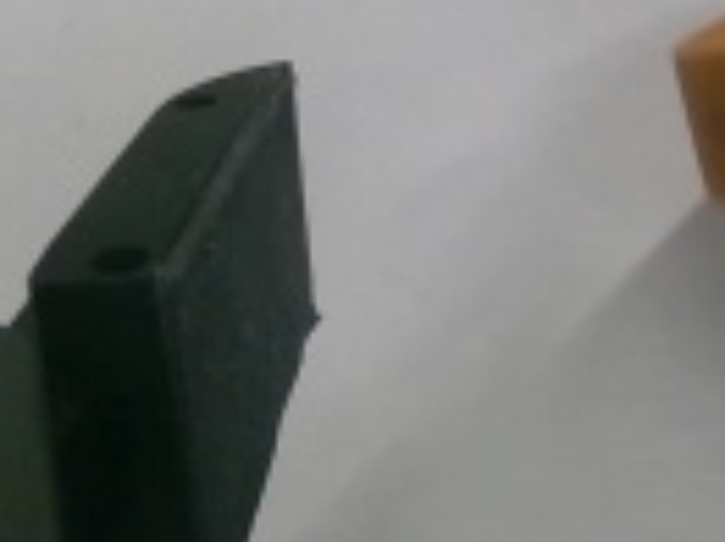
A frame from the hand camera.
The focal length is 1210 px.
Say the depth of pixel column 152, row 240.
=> 8.1cm
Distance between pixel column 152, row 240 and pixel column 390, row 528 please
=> 7.5cm
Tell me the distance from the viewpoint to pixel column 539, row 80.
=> 18.2cm
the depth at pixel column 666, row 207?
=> 17.0cm
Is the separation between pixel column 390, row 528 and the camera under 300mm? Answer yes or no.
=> Yes
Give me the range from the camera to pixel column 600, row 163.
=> 17.4cm
